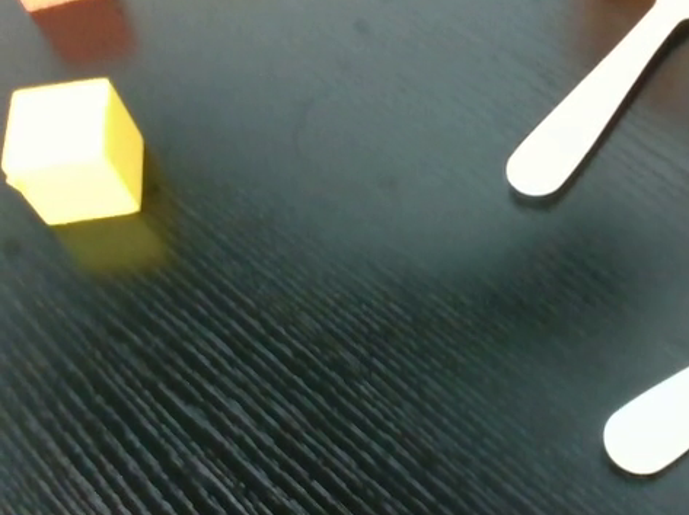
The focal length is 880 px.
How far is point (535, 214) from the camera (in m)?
0.33
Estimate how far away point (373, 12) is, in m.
0.38
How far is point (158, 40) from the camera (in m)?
0.38
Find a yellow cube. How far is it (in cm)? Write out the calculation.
Pixel: (73, 150)
Edges: (63, 84), (81, 220)
Span in the image = √((81 - 63)² + (220 - 84)²) = 137 px
Physical span ≈ 4.8 cm
Distance = focal length × physical span / span in the image = 880 × 4.8 / 137 = 30.8 cm
